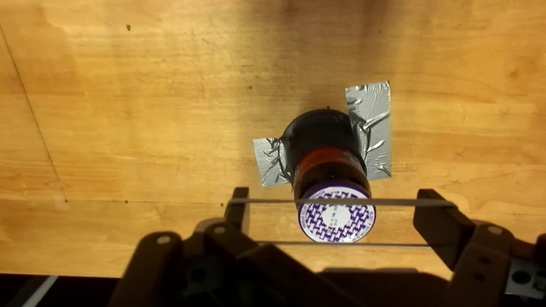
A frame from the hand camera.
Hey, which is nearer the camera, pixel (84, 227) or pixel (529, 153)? pixel (529, 153)
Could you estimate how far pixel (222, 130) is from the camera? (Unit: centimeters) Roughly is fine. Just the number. 39
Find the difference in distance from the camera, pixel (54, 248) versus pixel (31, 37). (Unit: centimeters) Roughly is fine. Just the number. 14
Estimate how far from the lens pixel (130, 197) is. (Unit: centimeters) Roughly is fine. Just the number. 44
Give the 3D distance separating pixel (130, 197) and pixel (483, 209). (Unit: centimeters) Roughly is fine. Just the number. 49
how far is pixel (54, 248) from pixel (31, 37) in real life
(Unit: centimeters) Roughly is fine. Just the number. 33
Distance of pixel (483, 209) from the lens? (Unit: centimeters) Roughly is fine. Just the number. 42
